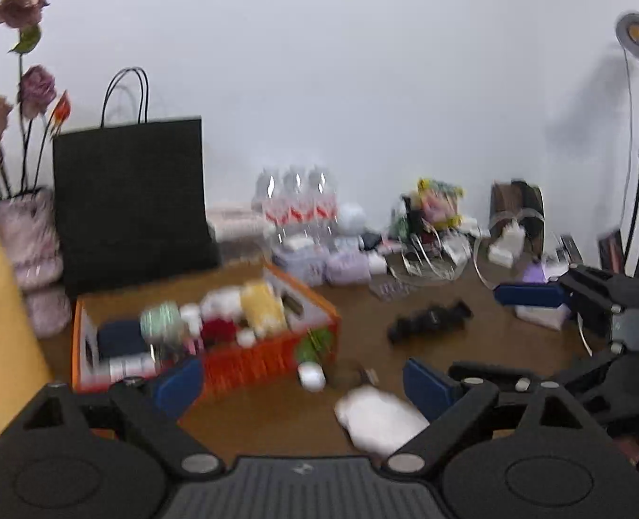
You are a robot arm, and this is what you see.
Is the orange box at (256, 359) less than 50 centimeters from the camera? Yep.
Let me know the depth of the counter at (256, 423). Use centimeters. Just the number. 33.8
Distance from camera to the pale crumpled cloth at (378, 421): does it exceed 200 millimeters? Yep.
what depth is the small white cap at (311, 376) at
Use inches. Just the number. 16.0
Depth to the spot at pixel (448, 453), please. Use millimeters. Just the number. 63
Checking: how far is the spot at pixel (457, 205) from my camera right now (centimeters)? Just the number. 101.3
